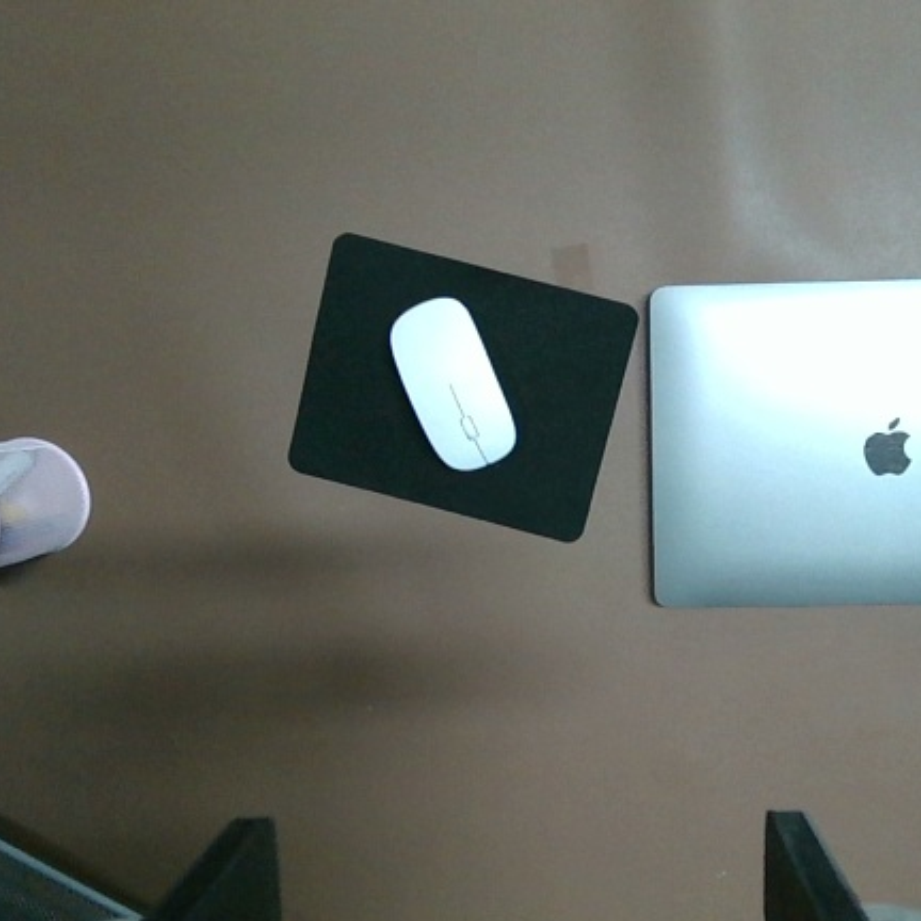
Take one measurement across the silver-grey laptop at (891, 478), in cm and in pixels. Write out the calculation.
Actual size ≈ 20.9 cm
Endpoints: (888, 283), (893, 603)
Size in pixels = √((893 - 888)² + (603 - 283)²) = 320 px
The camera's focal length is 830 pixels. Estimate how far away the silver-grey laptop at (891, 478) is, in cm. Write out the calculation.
Distance = focal length · actual size / size in pixels = 830 · 20.9 / 320 = 54.2 cm
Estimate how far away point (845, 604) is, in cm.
55.6
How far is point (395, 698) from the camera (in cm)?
58.4
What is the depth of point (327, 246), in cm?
53.9
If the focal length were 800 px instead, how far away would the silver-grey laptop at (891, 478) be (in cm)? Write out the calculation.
Distance = focal length · actual size / size in pixels = 800 · 20.9 / 320 = 52.2 cm
